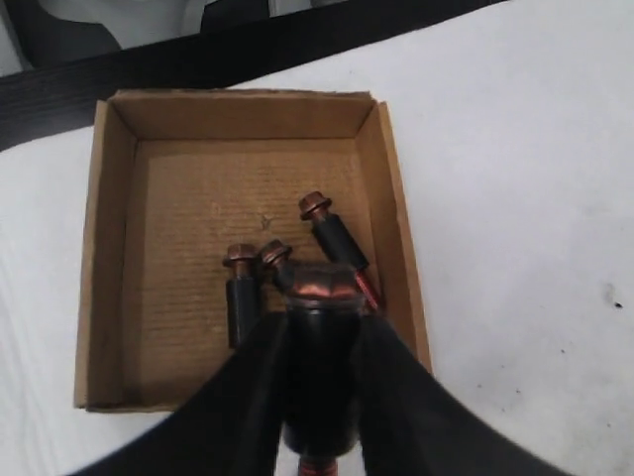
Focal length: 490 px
Operator: What's the spatial distance between the assembled bolt-and-sleeve at x=318, y=382 and the surface at x=67, y=379 (centimetres)?
Robot: 19.1
Operator: What's the range from the camera to the assembled bolt-and-sleeve at x=318, y=382 (centimetres)?
Robot: 10.7
Operator: Between the surface at x=348, y=84 and the cardboard box at x=188, y=198, how far is it (centimetres)?
Robot: 13.3
Operator: Find the depth of the cardboard box at x=188, y=198. Answer in centimetres.
Robot: 28.8
